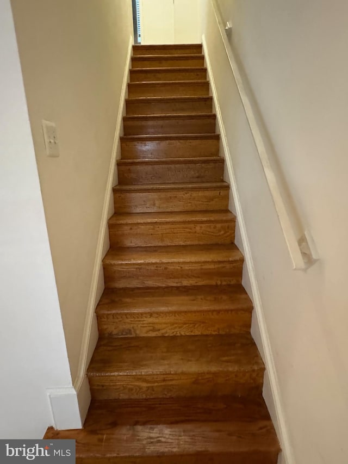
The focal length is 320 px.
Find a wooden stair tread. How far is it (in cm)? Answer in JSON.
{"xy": [172, 427], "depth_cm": 125.5}
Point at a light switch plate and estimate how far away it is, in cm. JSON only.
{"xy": [50, 138], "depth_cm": 104.8}
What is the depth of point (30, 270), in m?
1.07
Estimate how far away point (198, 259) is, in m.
1.67
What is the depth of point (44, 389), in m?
1.22
